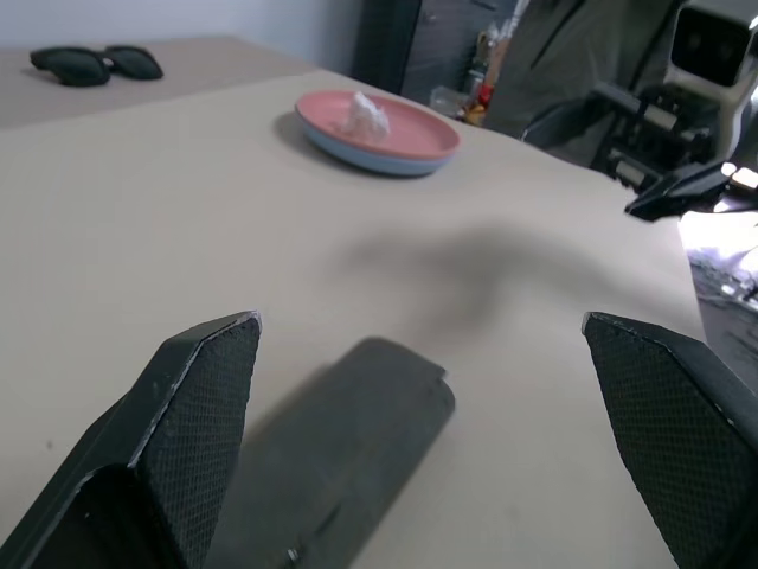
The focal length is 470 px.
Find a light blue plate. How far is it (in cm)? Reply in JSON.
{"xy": [370, 160], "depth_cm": 47.9}
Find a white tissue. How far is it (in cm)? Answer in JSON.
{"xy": [367, 123], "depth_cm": 53.9}
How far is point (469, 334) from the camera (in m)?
0.310
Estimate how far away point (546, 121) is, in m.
0.300
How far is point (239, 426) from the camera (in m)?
0.089
